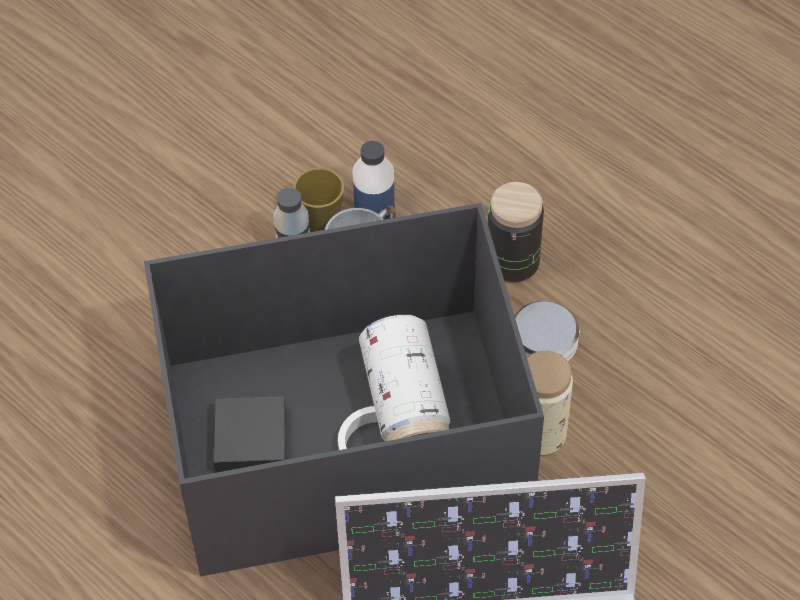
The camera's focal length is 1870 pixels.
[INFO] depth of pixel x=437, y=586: 6.9 ft
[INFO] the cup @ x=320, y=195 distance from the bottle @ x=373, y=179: 0.4 ft
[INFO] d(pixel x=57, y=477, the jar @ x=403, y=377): 1.4 ft
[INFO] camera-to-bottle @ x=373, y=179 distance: 7.8 ft
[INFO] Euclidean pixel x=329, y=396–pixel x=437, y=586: 1.0 ft
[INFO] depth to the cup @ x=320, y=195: 8.0 ft
